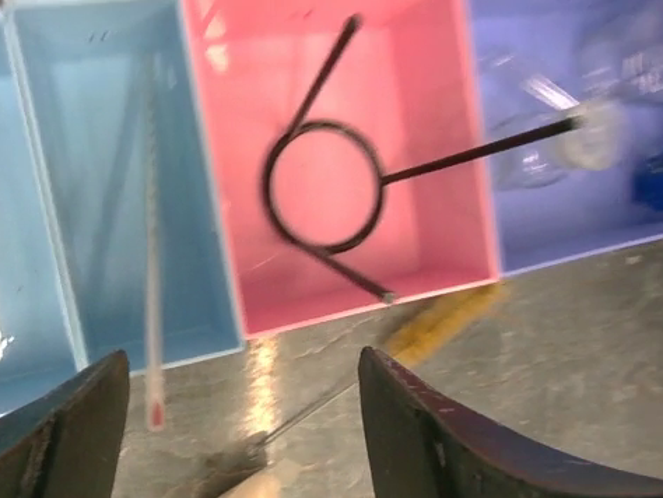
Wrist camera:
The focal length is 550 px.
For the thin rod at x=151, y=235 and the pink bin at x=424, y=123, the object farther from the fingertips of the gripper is the pink bin.
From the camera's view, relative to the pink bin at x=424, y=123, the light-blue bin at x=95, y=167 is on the left.
